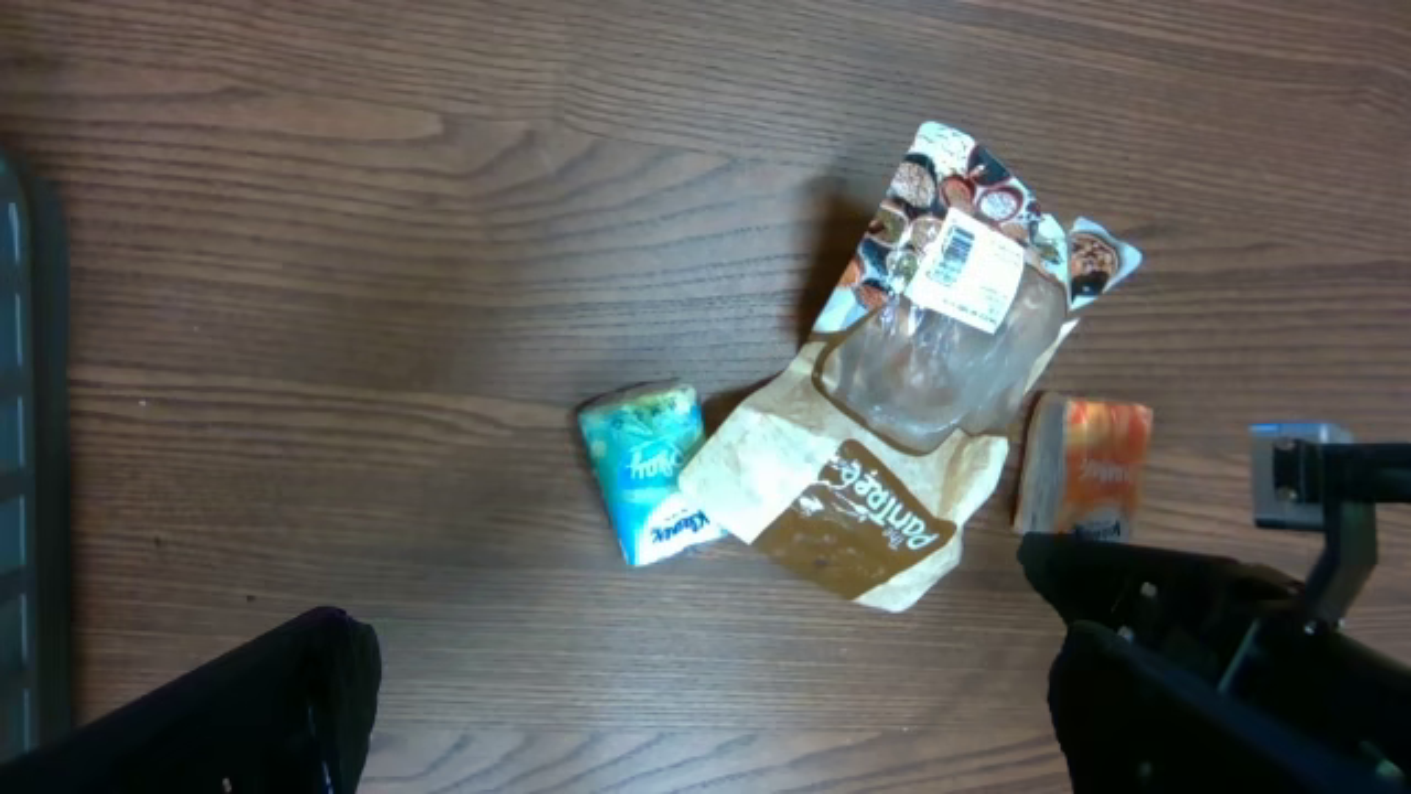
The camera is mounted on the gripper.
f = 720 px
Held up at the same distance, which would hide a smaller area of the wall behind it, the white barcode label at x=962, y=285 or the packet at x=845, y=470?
the white barcode label

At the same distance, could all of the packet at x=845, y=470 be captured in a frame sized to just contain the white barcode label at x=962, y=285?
no

